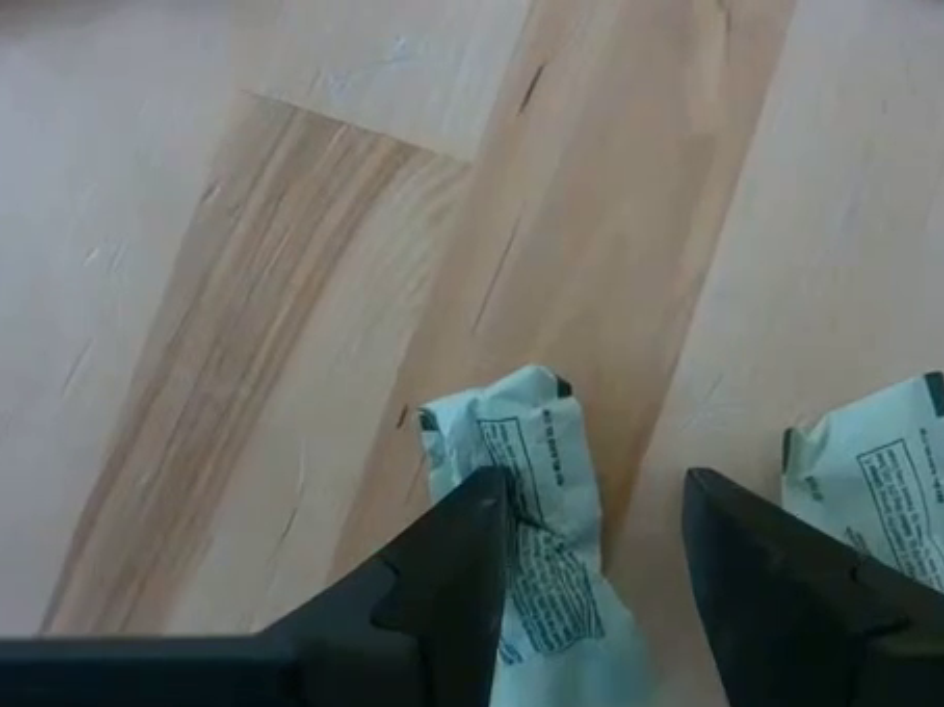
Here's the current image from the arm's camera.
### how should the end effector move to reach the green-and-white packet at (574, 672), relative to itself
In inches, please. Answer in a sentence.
From the current fingertip position, the green-and-white packet at (574, 672) is reached by moving 0.2 in to the left, 1.0 in down and 0.5 in back.

